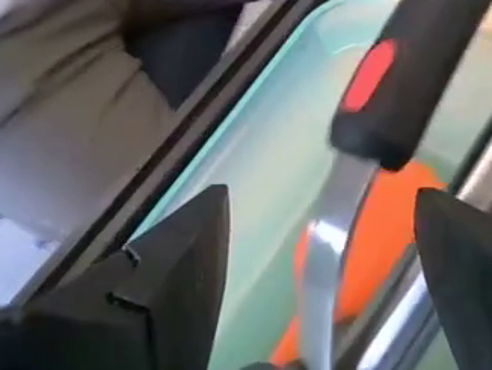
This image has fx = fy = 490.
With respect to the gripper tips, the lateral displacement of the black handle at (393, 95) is 0.013 m right.
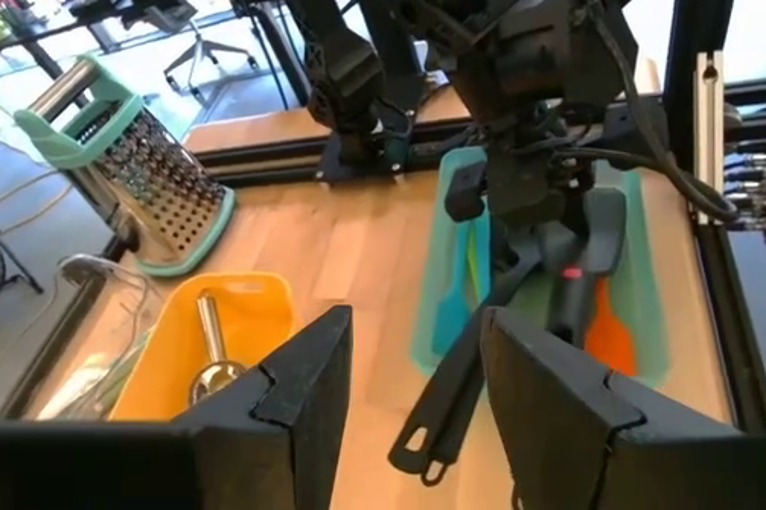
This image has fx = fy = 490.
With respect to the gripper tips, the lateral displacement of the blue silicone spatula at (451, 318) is 0.066 m right.
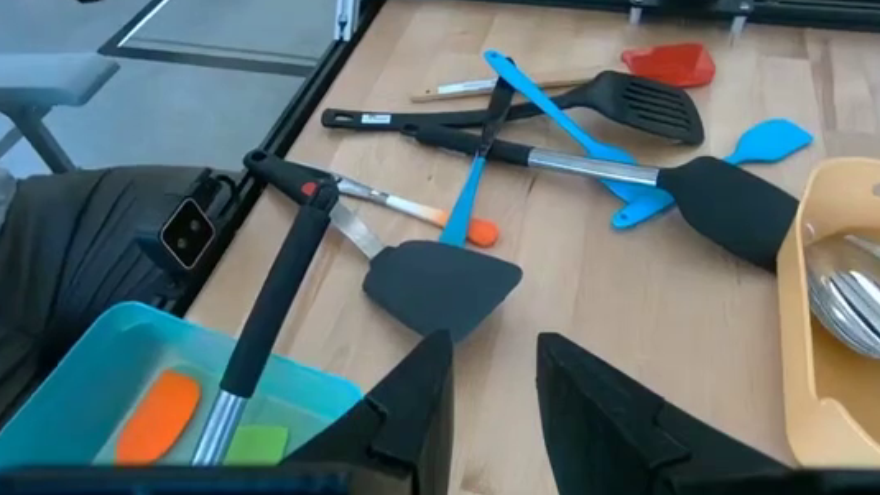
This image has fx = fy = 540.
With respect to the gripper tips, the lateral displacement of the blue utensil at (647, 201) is 0.145 m right.
